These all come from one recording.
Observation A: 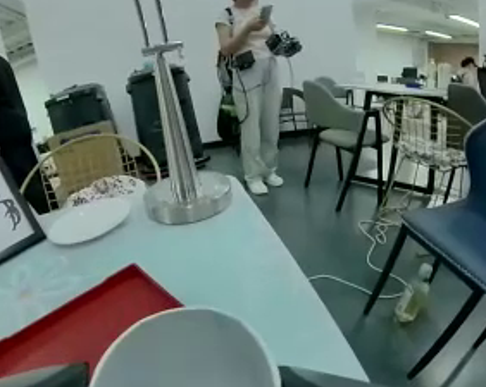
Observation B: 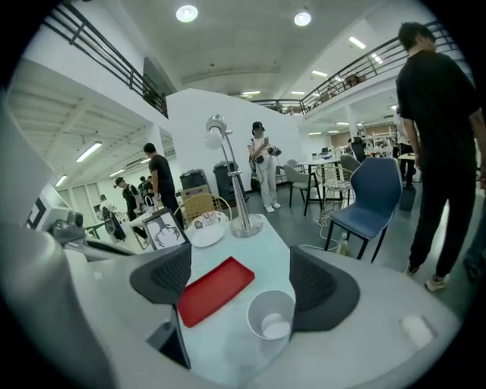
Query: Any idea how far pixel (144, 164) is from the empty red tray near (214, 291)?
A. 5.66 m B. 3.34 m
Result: A.
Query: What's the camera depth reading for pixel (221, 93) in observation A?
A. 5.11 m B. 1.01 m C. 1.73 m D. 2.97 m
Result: D.
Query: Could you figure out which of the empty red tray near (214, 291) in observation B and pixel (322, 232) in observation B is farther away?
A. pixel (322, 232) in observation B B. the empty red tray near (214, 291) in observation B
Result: A.
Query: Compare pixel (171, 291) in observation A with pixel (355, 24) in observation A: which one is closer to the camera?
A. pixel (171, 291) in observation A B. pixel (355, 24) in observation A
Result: A.
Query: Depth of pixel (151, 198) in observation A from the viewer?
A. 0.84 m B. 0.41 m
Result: B.
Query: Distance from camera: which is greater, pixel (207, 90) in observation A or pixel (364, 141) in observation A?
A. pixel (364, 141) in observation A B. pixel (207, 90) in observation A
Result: B.
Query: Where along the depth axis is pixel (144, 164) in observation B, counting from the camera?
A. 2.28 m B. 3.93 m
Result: B.
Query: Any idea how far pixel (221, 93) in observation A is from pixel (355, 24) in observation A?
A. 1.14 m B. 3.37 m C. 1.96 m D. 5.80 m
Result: C.
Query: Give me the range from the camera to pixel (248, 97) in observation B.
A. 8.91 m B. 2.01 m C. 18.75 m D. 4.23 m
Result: D.
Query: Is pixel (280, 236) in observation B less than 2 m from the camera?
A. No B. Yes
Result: B.
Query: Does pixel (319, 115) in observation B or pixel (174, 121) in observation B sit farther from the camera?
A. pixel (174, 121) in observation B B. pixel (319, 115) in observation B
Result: B.
